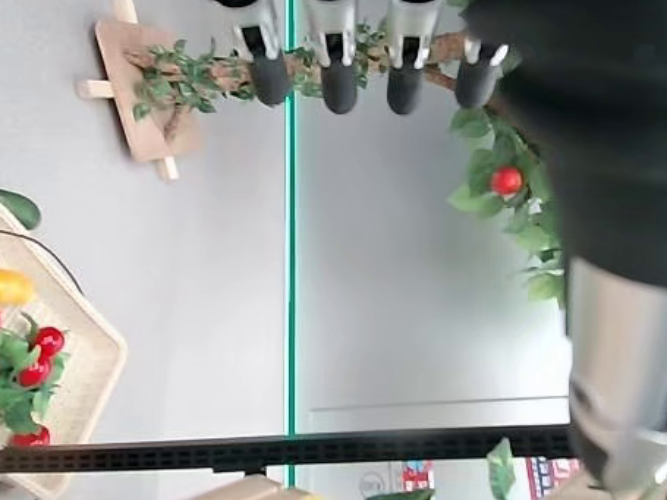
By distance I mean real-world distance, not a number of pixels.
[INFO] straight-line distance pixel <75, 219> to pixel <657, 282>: 96.9 centimetres
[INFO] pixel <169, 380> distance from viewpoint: 100.2 centimetres
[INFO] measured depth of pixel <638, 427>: 7.2 centimetres
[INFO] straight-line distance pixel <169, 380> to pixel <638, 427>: 103.5 centimetres
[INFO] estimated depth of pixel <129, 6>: 114.5 centimetres
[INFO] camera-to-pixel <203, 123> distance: 132.2 centimetres
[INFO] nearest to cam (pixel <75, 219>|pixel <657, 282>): Pixel <657, 282>
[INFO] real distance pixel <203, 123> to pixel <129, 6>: 30.9 centimetres
